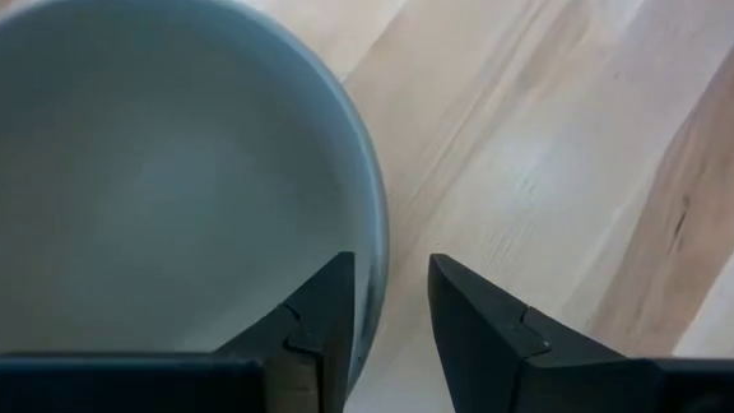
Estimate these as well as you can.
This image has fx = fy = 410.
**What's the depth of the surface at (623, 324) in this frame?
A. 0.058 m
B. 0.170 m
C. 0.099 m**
B

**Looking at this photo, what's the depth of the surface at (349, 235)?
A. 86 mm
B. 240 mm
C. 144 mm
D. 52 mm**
C

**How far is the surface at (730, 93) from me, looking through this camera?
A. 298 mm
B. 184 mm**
B

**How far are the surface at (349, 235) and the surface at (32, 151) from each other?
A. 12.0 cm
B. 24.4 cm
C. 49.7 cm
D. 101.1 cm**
A

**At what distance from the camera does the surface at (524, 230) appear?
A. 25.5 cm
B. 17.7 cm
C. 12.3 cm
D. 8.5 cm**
B

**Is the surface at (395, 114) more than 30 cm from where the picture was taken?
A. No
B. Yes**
A

